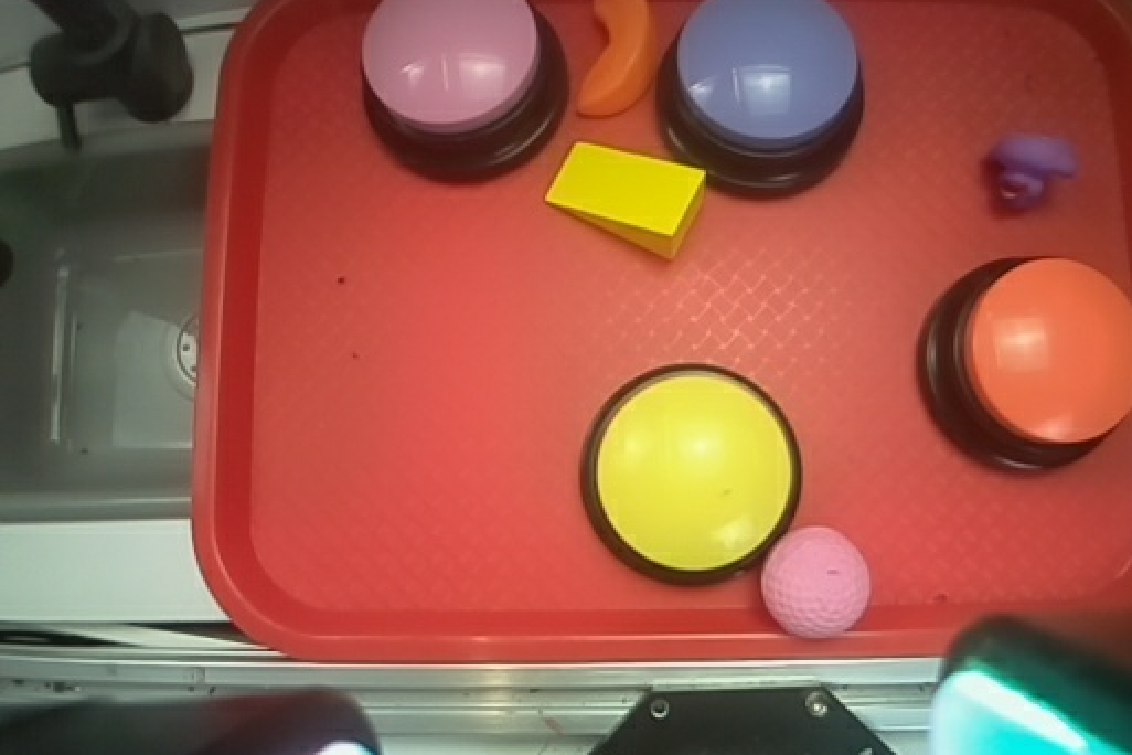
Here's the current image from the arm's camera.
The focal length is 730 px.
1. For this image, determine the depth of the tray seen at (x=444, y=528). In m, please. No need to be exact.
~0.29 meters.
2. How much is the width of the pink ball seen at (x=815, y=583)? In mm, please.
~41 millimeters.
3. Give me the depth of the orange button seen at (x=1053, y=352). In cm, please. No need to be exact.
~27 centimeters.
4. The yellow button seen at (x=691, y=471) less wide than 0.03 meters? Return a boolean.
False
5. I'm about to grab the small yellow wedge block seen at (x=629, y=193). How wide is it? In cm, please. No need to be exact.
~3 centimeters.
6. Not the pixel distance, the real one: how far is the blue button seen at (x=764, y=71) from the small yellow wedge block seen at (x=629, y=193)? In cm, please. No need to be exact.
~7 centimeters.
